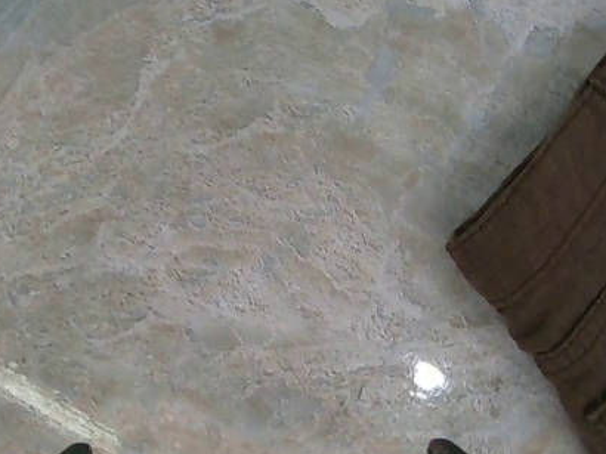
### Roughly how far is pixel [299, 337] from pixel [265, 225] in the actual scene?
approximately 52 mm

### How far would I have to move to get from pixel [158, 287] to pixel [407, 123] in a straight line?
approximately 136 mm

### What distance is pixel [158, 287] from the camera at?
approximately 246 mm

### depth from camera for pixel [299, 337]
approximately 256 mm

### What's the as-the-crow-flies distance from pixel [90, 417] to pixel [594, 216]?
approximately 228 mm

